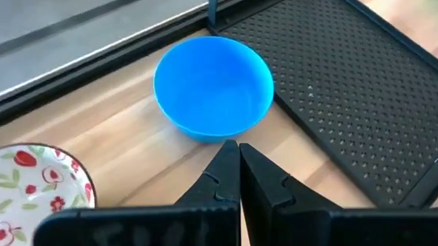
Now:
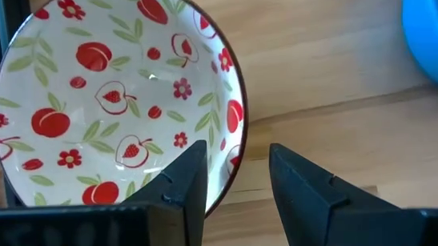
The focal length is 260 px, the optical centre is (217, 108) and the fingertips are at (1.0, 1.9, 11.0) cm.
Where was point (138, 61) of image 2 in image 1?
[19, 199]
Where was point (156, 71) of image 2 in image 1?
[35, 201]
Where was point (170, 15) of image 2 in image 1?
[38, 158]
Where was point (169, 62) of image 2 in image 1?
[43, 190]
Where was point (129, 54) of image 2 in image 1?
[10, 196]
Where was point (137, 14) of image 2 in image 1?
[14, 165]
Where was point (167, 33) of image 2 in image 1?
[38, 170]
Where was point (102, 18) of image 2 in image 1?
out of view
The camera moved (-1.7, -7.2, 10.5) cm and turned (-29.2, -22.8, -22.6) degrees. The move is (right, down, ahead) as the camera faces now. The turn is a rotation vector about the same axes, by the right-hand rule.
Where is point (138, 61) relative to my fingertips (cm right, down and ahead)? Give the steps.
In image 1: (19, 199)
Lens distortion: small
Without the rotation = (19, 199) rotated by (29.2, 22.8, 22.6) degrees = (155, 9)
Disparity in y = 9 - 61 = -52 px
Pixels from centre = 9 - 108 = -99 px
Depth = (focal length * move down - pixels from centre * move ahead) / disparity = (260 * (-7.2) - (-99) * 10.5) / (-52) = (-1872 - (-1039.5)) / (-52) = -832.5 / (-52) = 16.0 cm
Right of the camera = (x - centre x) * depth / focal length = (138 - 217) * 16.0 / 260 = -4.9 cm
Down from the camera = (y - centre y) * depth / focal length = (61 - 108) * 16.0 / 260 = -2.9 cm
From the fingertips = (right, down, depth) - fingertips = (-4.9, -2.9, 16.0) - (1.0, 1.9, 11.0) = (-5.9, -4.8, 5.0) cm
Between the fingers? no
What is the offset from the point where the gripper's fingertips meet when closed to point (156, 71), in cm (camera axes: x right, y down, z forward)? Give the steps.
In image 1: (35, 201)
Lens distortion: small
Without the rotation = (35, 201) rotated by (29.2, 22.8, 22.6) degrees = (166, 16)
Disparity in y = 16 - 71 = -55 px
Pixels from centre = 16 - 108 = -92 px
Depth = (focal length * move down - pixels from centre * move ahead) / disparity = (260 * (-7.2) - (-92) * 10.5) / (-55) = (-1872 - (-966)) / (-55) = -906 / (-55) = 16.5 cm
Right of the camera = (x - centre x) * depth / focal length = (156 - 217) * 16.5 / 260 = -3.9 cm
Down from the camera = (y - centre y) * depth / focal length = (71 - 108) * 16.5 / 260 = -2.3 cm
From the fingertips = (right, down, depth) - fingertips = (-3.9, -2.3, 16.5) - (1.0, 1.9, 11.0) = (-4.9, -4.2, 5.5) cm
Between the fingers? no
